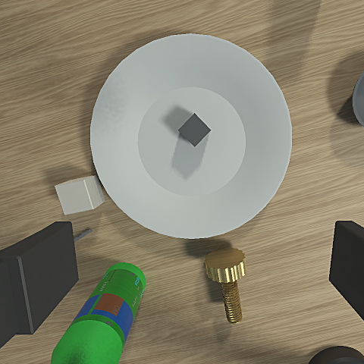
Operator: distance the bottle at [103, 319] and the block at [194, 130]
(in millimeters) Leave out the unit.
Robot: 198
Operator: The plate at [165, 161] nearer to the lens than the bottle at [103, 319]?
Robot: Nope.
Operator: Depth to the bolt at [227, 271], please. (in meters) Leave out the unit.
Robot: 0.252
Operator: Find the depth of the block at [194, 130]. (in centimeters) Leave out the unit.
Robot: 24.3
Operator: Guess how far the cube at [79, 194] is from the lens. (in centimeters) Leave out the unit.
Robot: 26.1
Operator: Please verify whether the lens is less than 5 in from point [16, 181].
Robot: Nope.
